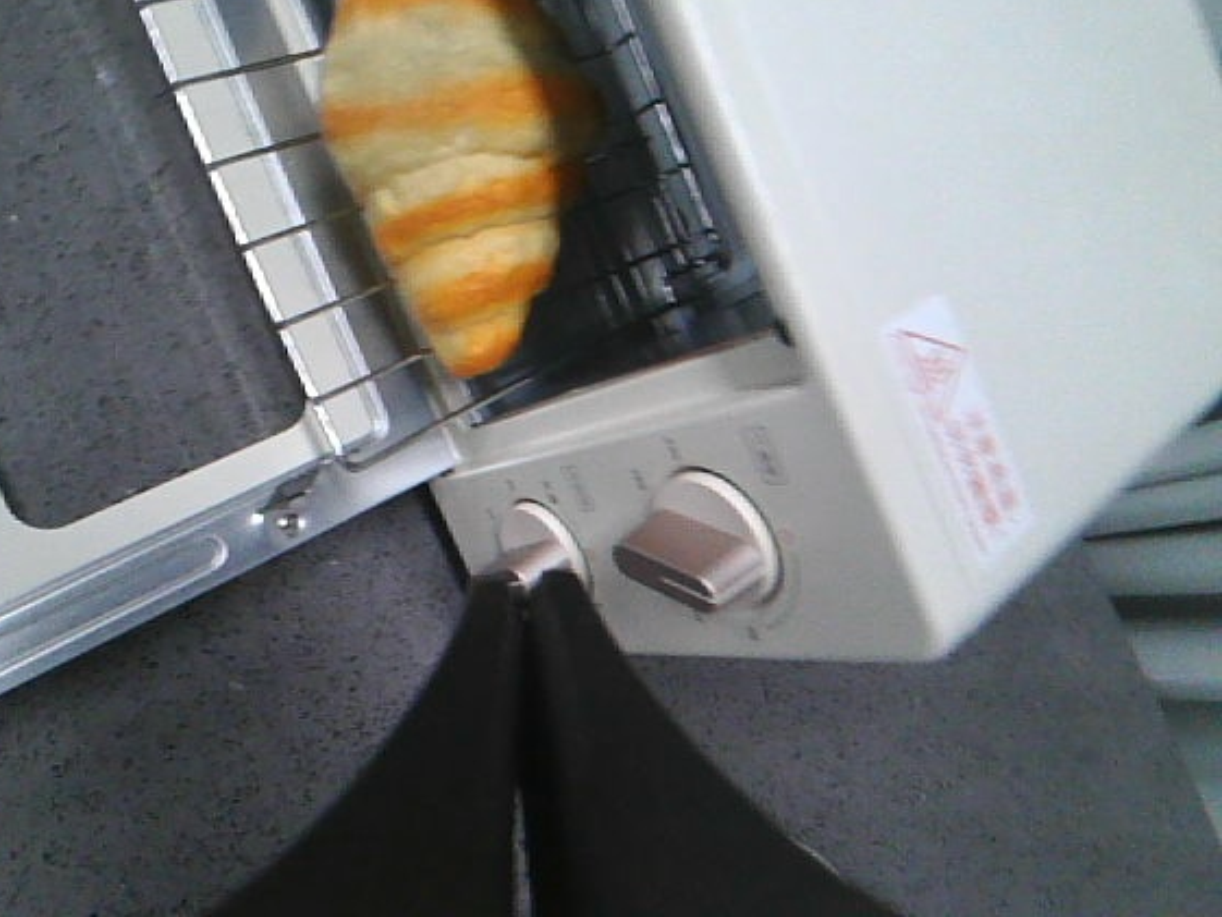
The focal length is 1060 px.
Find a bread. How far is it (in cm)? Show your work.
Pixel: (460, 112)
Opposite edges: (341, 165), (563, 49)
Size in the image = √((563 − 341)² + (165 − 49)²) = 250 px
Physical size ≈ 6.6 cm
Depth = focal length × physical size / size in the image = 1060 × 6.6 / 250 = 28.0 cm
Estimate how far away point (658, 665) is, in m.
0.422
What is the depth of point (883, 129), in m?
0.226
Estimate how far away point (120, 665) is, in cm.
31.6
